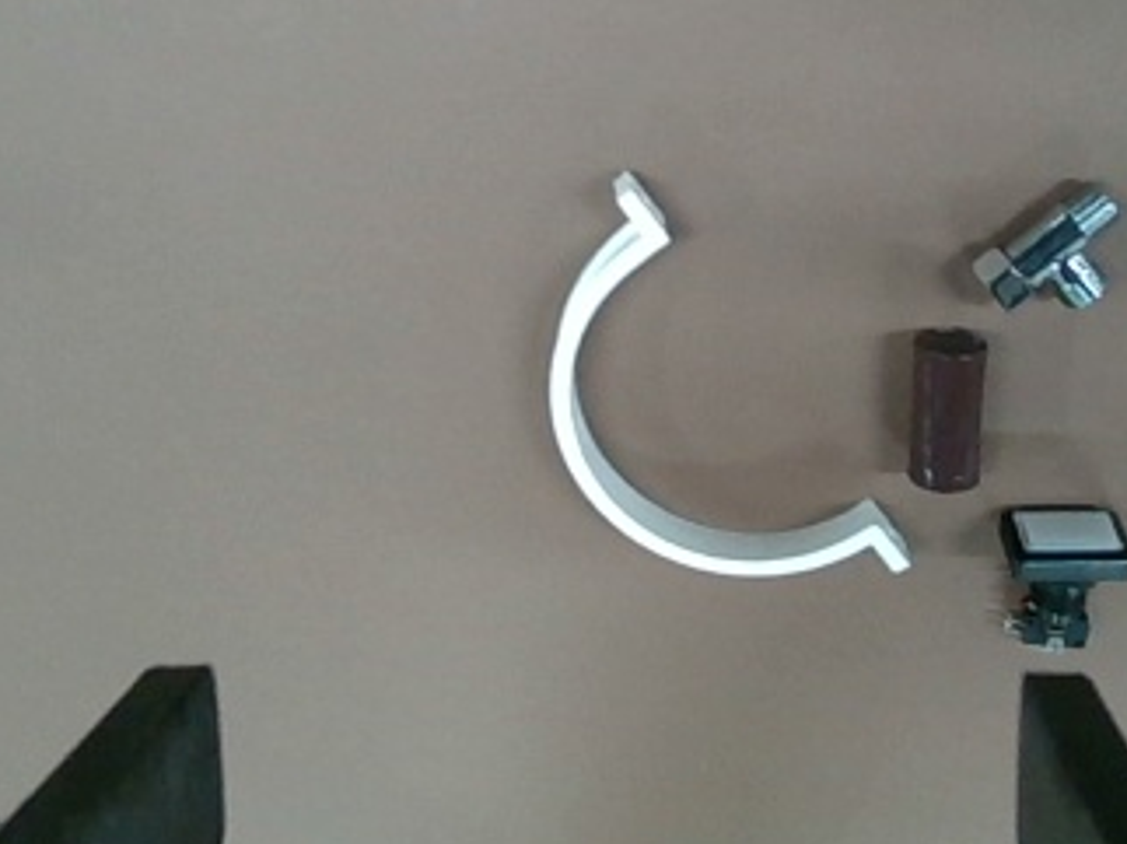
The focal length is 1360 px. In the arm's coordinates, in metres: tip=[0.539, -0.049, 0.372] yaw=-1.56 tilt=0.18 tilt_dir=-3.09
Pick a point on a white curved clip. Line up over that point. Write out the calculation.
White curved clip: at (852, 534)
Going straight down, the gripper lands at: (668, 142)
Error right in the image: about 0.070 m
Error up in the image: about -0.164 m
Image right, in the arm's axes = (cos(yaw), sin(yaw)) = (cos(-1.56), sin(-1.56)) = (0.011, -1.000)
Image up, in the arm's axes = (-sin(yaw), cos(yaw)) = (1.000, 0.011)
Move = error right * image right + error up * image up = 0.070 * (0.011, -1.000) + (-0.164) * (1.000, 0.011) = (-0.163, -0.072) m
Goal = tip + move = (0.539, -0.049) + (-0.163, -0.072) = (0.376, -0.121) m
Distance to move = sqrt((-0.163)^2 + (-0.072)^2) = 0.178 m
Lined up to begin with (within 0.02 m)? 0.178 >= 0.02, so no
